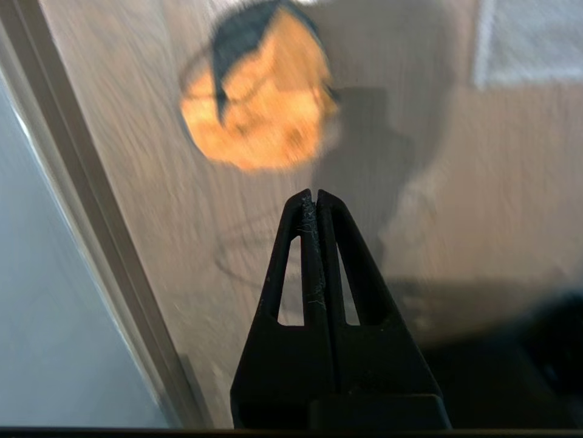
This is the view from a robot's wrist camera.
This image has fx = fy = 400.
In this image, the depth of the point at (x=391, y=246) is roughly 50.2 cm.
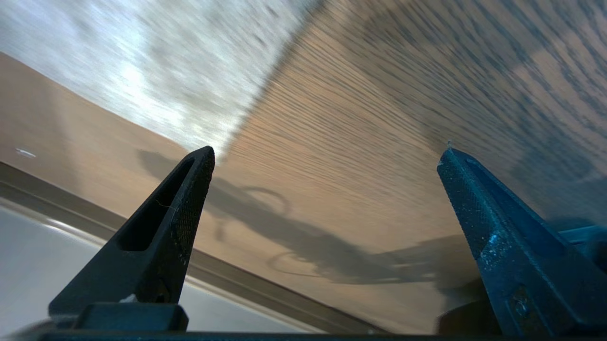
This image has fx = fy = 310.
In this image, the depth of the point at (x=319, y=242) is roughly 46.5 cm.
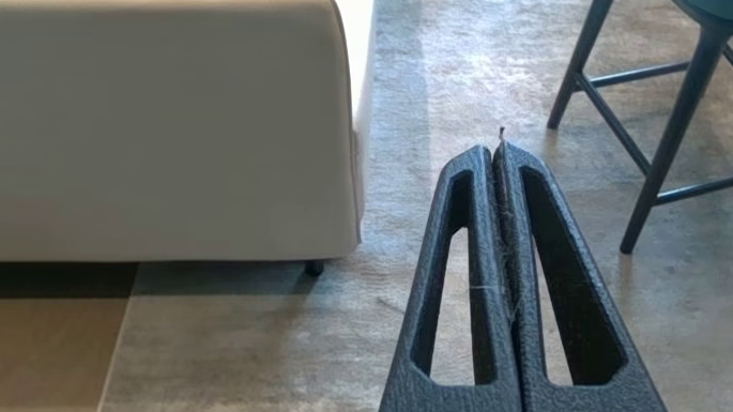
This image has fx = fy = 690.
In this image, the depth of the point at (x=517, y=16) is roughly 180.8 cm.
